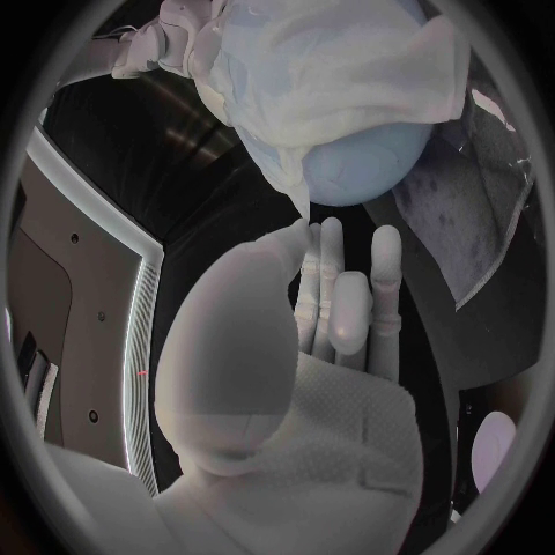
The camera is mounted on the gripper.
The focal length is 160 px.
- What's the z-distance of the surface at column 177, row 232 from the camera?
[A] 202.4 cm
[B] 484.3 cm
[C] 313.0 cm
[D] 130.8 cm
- D
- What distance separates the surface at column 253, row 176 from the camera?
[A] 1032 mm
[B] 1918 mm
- A
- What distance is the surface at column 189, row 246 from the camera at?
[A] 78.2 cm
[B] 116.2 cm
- B
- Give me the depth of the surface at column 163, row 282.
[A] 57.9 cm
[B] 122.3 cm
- B
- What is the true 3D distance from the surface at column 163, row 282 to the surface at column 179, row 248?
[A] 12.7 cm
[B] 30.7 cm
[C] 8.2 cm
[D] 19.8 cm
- B
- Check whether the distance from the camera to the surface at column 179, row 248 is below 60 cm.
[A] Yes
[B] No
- B
